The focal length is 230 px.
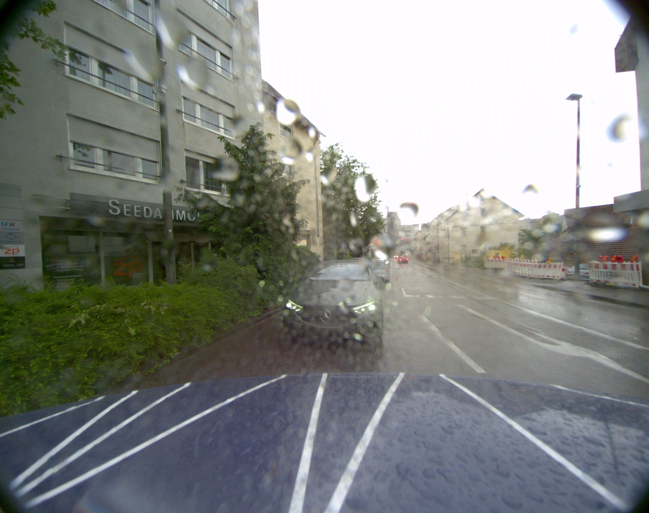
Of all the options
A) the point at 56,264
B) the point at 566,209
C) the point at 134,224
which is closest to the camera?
the point at 134,224

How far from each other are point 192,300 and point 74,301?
5.03 ft

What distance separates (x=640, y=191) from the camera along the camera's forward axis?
9038 millimetres

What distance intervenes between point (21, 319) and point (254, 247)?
13.9 ft

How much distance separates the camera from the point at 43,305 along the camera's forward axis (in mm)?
2974

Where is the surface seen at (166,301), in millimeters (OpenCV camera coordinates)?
(-2856, 764, 4086)

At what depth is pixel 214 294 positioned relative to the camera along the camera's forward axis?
5.08 m

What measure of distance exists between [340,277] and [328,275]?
0.99m

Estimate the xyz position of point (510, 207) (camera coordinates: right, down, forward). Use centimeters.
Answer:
(2807, -787, 3469)

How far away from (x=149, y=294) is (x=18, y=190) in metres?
5.63

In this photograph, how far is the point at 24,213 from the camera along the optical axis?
5.90 m

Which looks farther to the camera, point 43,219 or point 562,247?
point 562,247

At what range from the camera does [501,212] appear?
35.0m

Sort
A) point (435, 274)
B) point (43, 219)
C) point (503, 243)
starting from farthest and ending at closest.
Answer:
point (503, 243), point (435, 274), point (43, 219)

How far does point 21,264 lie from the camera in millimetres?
5752

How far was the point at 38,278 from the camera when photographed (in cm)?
606

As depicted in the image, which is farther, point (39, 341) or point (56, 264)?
point (56, 264)

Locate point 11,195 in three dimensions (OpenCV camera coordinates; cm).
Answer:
(-791, -159, 573)

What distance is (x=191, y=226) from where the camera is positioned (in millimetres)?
7355

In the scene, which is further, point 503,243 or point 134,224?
point 503,243

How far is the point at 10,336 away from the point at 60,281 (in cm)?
842

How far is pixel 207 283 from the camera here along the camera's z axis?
5276 millimetres

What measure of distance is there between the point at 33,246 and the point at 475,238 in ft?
143
